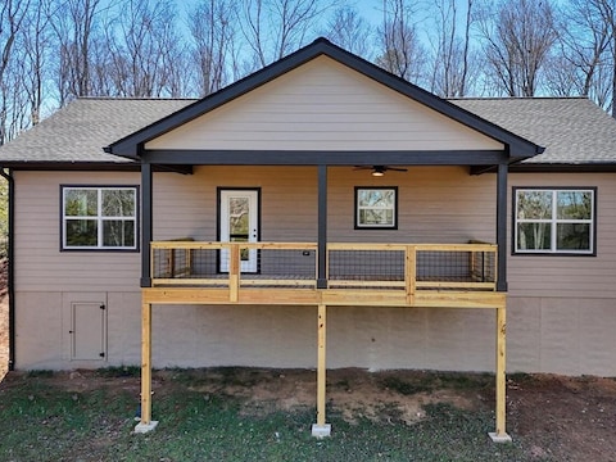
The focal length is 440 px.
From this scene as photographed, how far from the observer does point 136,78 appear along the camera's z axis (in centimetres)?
2560

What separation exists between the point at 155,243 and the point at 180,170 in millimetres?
2108

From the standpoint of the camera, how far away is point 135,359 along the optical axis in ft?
30.7

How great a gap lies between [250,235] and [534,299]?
5.85 metres

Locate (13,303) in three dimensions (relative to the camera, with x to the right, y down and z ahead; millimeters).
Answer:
(-5950, 1473, 9399)

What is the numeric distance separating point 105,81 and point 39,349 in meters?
20.2

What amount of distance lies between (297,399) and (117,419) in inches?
117

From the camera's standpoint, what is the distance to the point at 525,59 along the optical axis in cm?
2390

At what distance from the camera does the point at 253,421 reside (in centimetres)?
725

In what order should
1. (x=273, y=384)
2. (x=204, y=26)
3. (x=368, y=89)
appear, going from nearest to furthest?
(x=368, y=89), (x=273, y=384), (x=204, y=26)

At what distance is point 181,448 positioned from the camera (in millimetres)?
6629

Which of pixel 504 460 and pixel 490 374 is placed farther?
pixel 490 374

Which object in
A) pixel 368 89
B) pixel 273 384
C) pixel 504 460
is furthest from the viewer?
pixel 273 384

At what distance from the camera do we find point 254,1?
25.3 m

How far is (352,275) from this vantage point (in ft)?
28.9

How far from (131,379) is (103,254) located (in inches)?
100.0

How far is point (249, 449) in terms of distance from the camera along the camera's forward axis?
6481 millimetres

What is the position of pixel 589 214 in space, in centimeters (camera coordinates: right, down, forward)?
(551, -31, 832)

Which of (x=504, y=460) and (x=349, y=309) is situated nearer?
(x=504, y=460)

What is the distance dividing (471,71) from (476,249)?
823 inches

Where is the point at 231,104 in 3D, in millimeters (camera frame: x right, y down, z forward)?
(-1227, -2053, 7299)

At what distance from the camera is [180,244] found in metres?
7.35

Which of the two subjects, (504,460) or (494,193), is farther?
(494,193)
